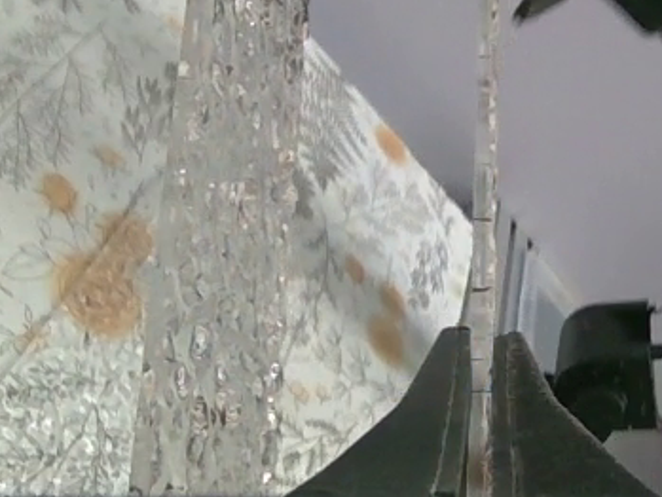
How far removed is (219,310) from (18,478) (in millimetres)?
229

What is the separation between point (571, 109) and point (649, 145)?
0.291ft

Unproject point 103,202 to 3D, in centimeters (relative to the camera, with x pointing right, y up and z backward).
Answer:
(-11.5, 2.4, -45.6)

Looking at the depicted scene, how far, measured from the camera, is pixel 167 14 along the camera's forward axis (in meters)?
0.582

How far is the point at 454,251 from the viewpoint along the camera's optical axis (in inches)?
28.84

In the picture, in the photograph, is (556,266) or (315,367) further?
(556,266)

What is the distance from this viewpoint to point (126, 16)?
1.794 ft

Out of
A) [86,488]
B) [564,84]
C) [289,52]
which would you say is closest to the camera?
[289,52]

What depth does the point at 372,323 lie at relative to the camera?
583 mm

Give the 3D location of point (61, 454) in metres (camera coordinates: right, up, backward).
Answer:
(-0.109, -0.086, -0.368)

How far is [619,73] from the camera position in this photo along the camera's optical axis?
747mm

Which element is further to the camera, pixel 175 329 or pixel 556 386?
pixel 556 386

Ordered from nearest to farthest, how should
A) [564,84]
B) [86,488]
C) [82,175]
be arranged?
[86,488], [82,175], [564,84]

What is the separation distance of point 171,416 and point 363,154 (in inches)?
21.94

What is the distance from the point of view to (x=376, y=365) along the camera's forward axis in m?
0.560

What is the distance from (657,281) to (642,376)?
15.61 inches

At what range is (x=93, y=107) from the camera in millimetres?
485

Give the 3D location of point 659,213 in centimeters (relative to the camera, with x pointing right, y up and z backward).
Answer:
(34.6, 3.7, -81.5)

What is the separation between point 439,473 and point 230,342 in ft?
0.288

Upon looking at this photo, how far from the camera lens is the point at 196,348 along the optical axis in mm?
151

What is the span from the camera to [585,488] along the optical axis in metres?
0.075

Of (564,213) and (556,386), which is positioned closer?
(556,386)

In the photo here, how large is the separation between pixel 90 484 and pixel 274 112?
0.237m
